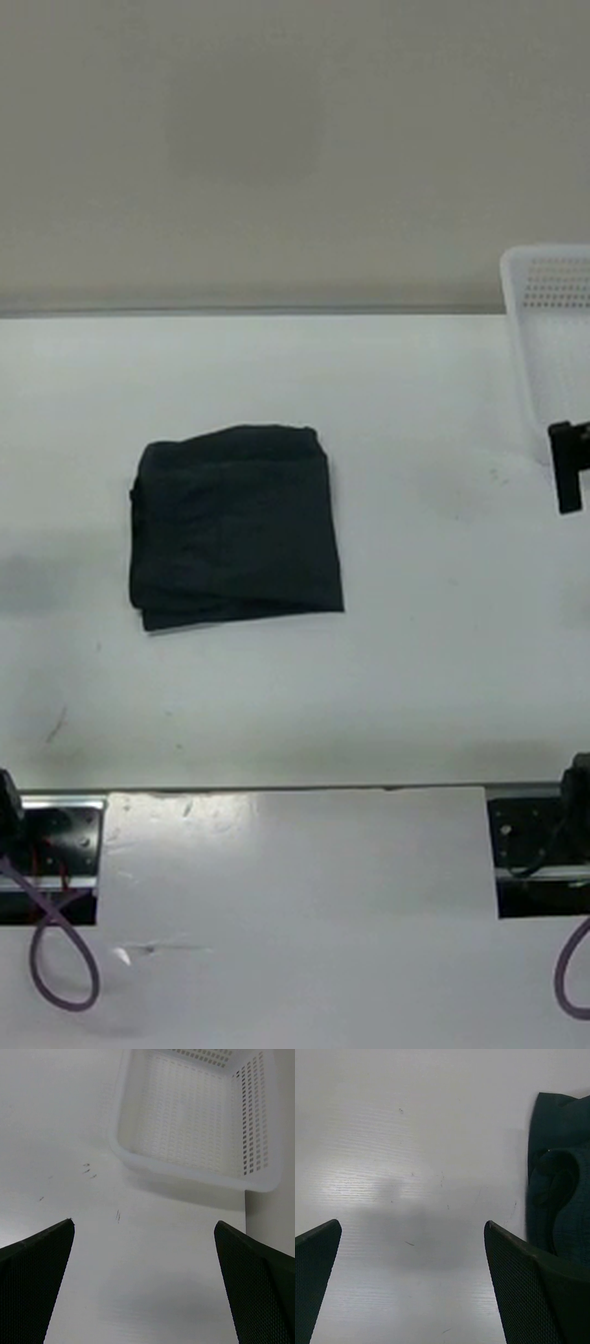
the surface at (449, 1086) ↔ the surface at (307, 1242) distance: 284 mm
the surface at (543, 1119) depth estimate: 342 mm
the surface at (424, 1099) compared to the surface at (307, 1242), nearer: The surface at (307, 1242)
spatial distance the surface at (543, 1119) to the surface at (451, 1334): 311 mm
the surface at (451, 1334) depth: 329 mm
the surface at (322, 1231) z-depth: 118 mm
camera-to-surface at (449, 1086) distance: 324 mm
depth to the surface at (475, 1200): 334 mm
